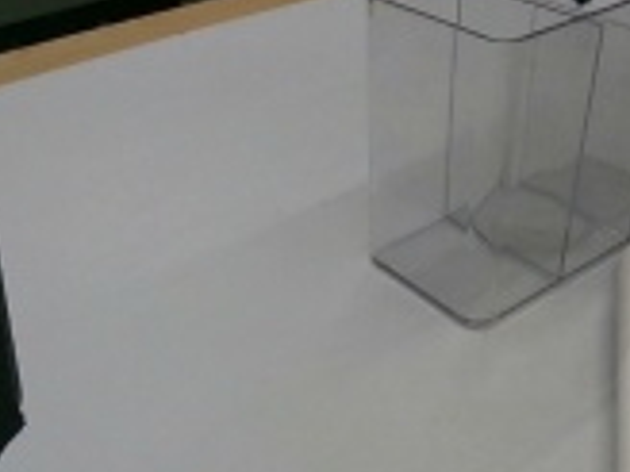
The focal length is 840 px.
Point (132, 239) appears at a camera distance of 35 centimetres.
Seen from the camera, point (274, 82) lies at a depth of 47 centimetres.
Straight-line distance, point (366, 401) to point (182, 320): 8 centimetres.
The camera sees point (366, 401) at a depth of 26 centimetres.
